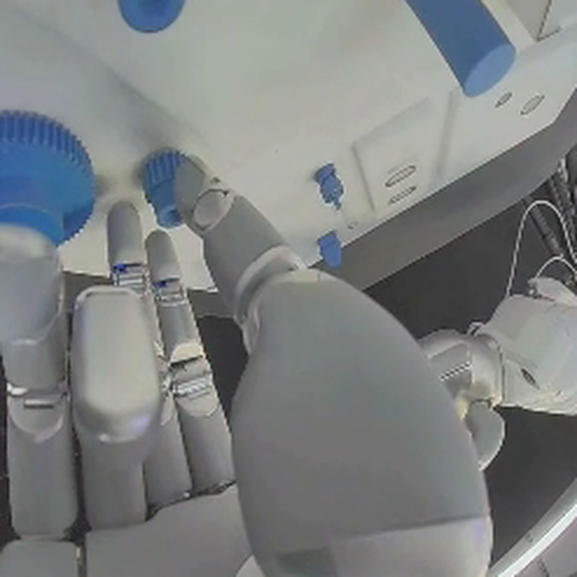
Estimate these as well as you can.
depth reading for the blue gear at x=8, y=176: 7.2 centimetres
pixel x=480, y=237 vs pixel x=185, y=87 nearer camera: pixel x=185, y=87
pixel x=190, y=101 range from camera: 8.9 centimetres
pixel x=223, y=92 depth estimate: 9.4 centimetres
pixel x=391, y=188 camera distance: 22.7 centimetres
